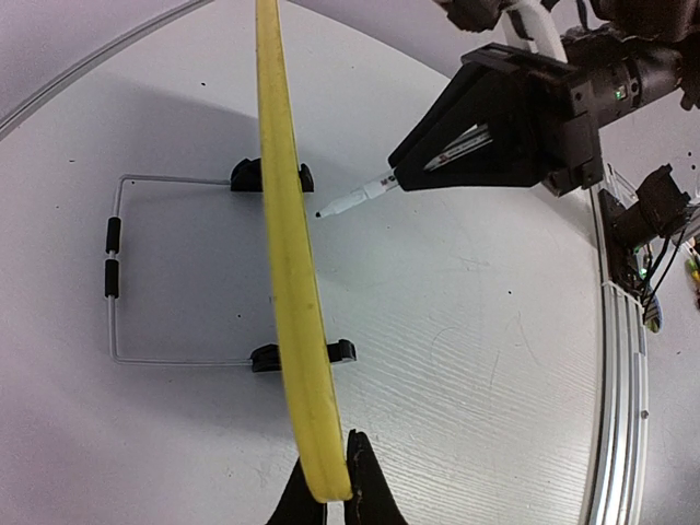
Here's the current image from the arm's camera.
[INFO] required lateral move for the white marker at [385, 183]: right
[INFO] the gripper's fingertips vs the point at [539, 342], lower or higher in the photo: lower
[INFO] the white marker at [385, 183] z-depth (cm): 20.2
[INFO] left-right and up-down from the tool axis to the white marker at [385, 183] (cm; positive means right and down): (2.4, -3.6)
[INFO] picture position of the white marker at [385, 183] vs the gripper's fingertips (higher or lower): higher
